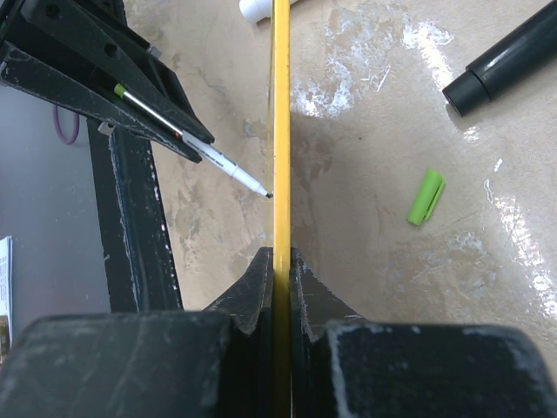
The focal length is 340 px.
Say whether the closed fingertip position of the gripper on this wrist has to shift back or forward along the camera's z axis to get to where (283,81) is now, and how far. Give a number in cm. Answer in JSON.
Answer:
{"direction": "back", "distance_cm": 2.9}

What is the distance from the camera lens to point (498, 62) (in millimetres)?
219

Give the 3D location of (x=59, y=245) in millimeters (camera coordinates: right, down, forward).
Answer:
(-331, 45, 497)

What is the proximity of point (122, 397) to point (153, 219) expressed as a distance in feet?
1.33

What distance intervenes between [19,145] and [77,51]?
1.737 ft

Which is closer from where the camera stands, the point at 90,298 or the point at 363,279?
the point at 363,279

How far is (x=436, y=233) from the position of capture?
0.25 meters

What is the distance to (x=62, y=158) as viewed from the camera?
20.53 inches

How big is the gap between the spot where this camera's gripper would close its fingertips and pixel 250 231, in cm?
19.1

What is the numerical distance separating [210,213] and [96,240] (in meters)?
0.20

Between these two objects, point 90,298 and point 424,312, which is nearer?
point 424,312

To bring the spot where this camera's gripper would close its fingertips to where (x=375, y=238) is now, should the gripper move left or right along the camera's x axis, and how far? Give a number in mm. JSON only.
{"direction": "right", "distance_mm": 74}

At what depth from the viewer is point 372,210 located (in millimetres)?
279

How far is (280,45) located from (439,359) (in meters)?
0.12

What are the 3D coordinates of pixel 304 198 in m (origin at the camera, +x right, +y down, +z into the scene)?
(0.017, -0.014, 0.311)

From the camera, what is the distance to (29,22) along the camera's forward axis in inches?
7.16

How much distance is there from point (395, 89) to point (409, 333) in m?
0.28

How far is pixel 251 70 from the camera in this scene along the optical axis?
0.36 m

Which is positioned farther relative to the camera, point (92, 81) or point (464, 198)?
point (464, 198)

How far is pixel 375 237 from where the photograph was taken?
0.27 meters

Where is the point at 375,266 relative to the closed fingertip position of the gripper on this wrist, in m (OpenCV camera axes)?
(0.073, 0.023, 0.123)

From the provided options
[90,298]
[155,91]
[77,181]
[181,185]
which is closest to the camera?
[155,91]

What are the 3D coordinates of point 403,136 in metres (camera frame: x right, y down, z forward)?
(0.094, -0.062, 0.272)

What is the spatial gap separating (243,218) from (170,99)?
135 mm

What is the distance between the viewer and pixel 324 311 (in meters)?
0.08

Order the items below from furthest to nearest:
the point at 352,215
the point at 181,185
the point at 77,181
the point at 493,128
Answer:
the point at 77,181 > the point at 181,185 > the point at 352,215 > the point at 493,128

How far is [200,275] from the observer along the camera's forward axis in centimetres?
36.4
